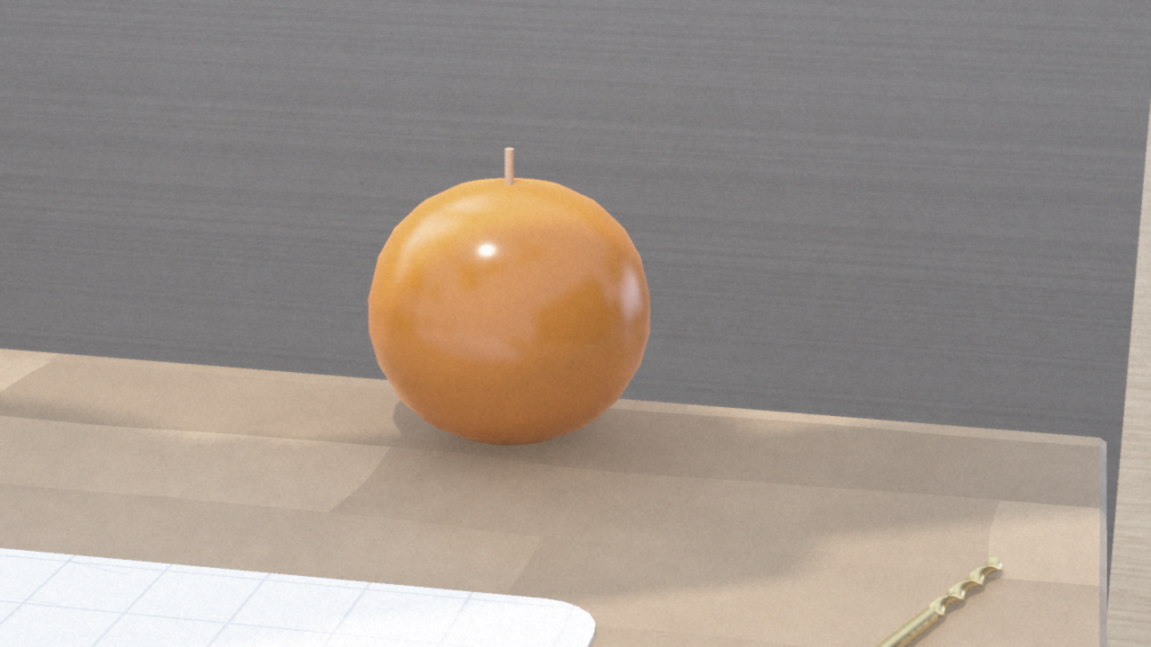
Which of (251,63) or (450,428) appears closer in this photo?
(450,428)

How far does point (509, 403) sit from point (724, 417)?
85 millimetres

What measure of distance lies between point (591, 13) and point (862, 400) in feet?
0.58

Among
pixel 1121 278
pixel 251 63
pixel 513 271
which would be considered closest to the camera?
pixel 513 271

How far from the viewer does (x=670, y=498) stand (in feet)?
1.97

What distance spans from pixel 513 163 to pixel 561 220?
0.03 metres

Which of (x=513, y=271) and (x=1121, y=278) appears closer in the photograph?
(x=513, y=271)

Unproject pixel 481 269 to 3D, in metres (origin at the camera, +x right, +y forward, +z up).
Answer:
(-0.025, 0.600, 0.015)

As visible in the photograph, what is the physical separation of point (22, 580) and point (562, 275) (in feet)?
0.54

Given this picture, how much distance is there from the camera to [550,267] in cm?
60.1

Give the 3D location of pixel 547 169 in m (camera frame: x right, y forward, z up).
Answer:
(-0.011, 0.836, 0.058)

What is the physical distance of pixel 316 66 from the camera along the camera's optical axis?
84.5cm

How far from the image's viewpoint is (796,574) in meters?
0.55

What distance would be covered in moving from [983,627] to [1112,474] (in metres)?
0.32

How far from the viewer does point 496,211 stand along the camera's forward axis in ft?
2.00

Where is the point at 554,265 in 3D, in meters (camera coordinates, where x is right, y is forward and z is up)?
(-0.006, 0.601, 0.016)

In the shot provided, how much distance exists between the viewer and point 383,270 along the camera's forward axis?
2.035ft

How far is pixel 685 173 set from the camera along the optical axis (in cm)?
82.5

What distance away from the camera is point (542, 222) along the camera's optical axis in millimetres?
608

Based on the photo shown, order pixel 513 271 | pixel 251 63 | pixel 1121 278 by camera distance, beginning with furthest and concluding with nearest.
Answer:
pixel 251 63, pixel 1121 278, pixel 513 271

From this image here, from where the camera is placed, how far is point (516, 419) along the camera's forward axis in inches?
24.07

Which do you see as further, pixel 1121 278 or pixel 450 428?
pixel 1121 278

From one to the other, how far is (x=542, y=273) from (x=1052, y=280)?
0.28 m
